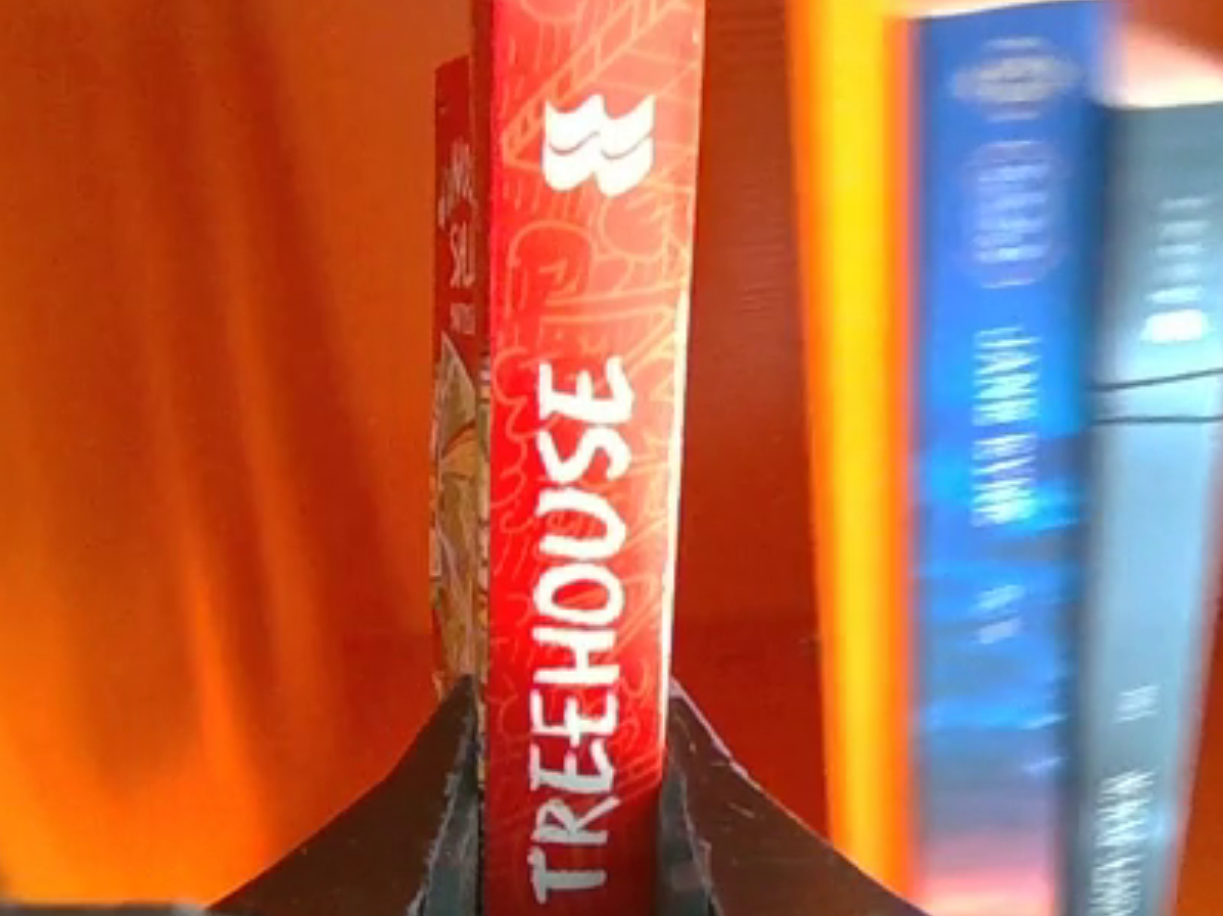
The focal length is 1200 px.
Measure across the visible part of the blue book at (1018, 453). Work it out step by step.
Actual size ≈ 2.4 cm
Edges: (916, 447), (1084, 458)
Size in the image = √((1084 − 916)² + (458 − 447)²) = 168 px
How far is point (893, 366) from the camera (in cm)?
16.9
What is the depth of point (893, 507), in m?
0.180
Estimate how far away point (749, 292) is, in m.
0.384
